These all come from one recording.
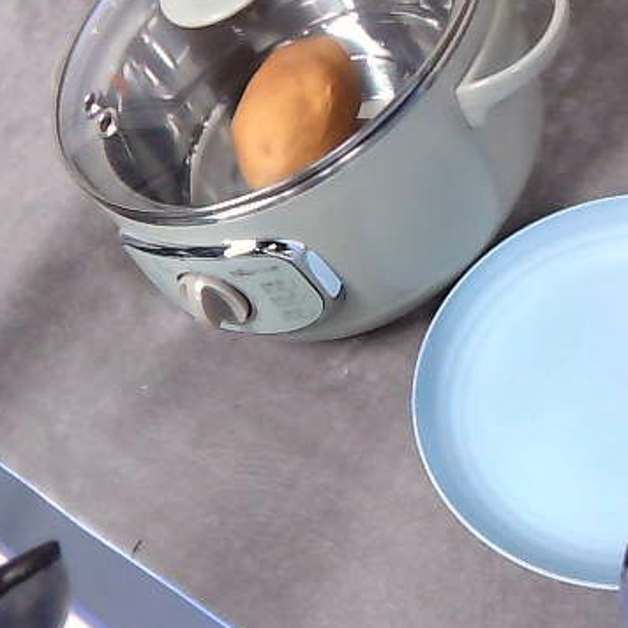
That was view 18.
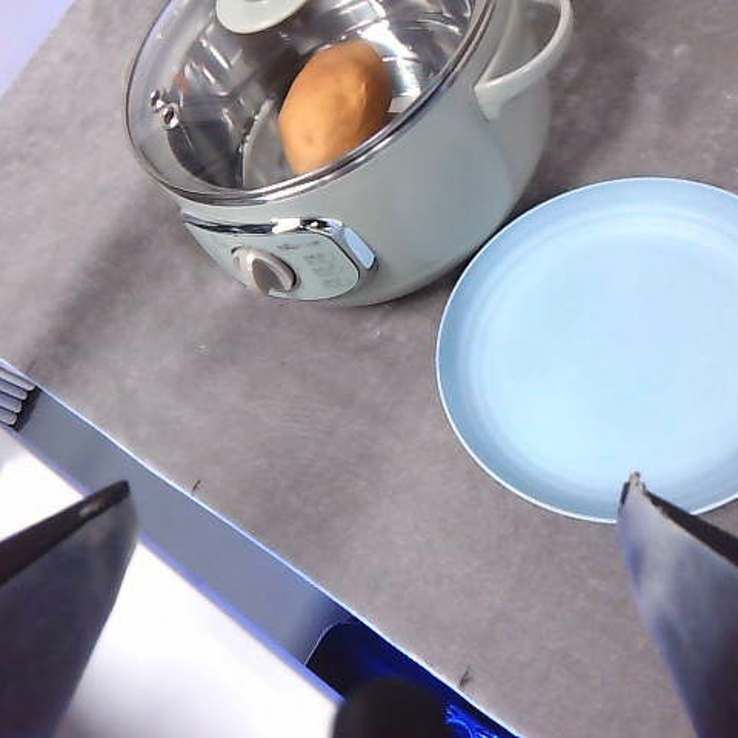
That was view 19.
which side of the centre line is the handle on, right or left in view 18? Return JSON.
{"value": "right"}
